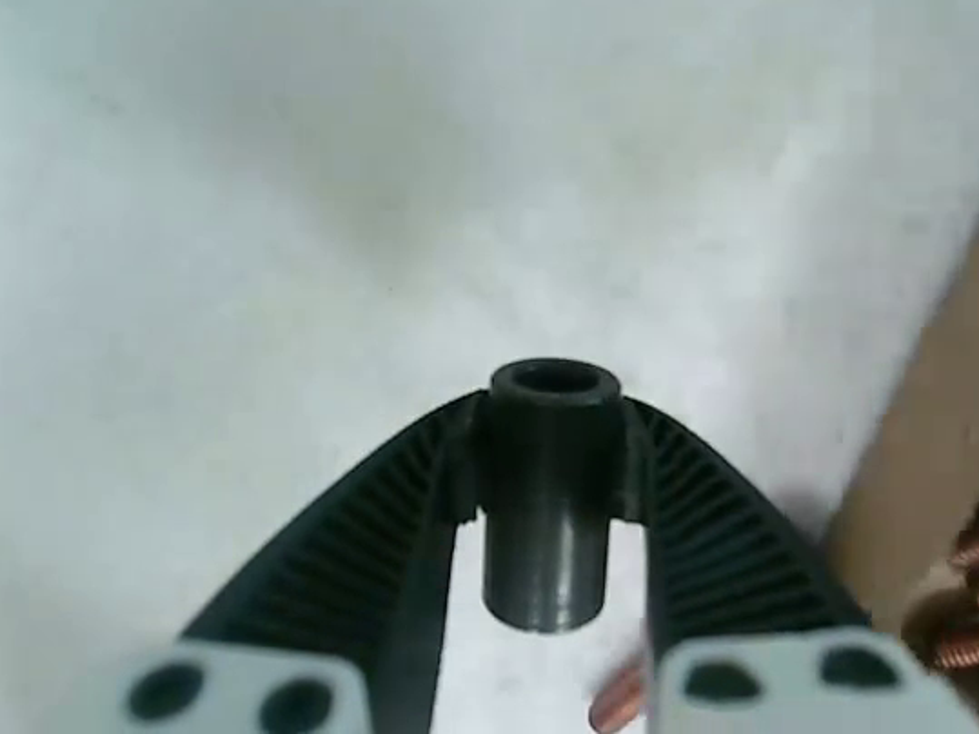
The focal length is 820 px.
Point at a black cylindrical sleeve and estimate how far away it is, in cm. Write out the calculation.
Pixel: (553, 498)
Edge pixels: (540, 631), (557, 359)
Size in pixels = √((557 − 540)² + (631 − 359)²) = 273 px
True size ≈ 4.1 cm
Depth = focal length × true size / size in pixels = 820 × 4.1 / 273 = 12.3 cm
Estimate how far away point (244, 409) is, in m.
0.17
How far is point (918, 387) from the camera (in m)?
0.16
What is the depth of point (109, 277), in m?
0.16
